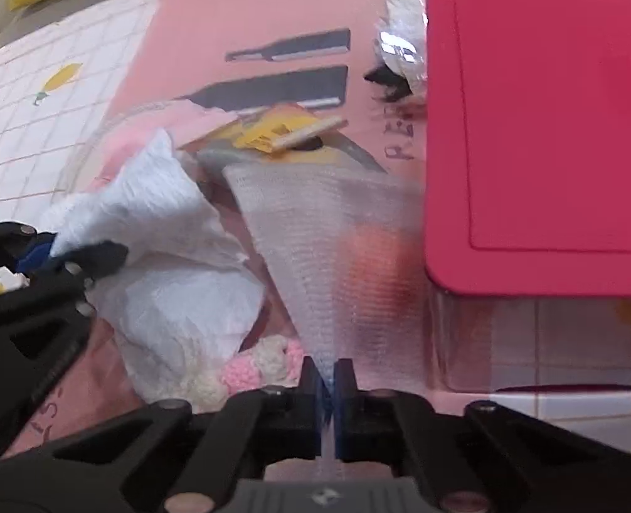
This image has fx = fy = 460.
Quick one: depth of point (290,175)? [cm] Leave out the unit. 15.2
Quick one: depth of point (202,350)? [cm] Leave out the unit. 17.7
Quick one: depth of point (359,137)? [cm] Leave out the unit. 27.4
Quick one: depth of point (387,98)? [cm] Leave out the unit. 25.8
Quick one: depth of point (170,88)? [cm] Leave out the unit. 35.2
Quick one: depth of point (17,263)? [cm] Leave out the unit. 17.3
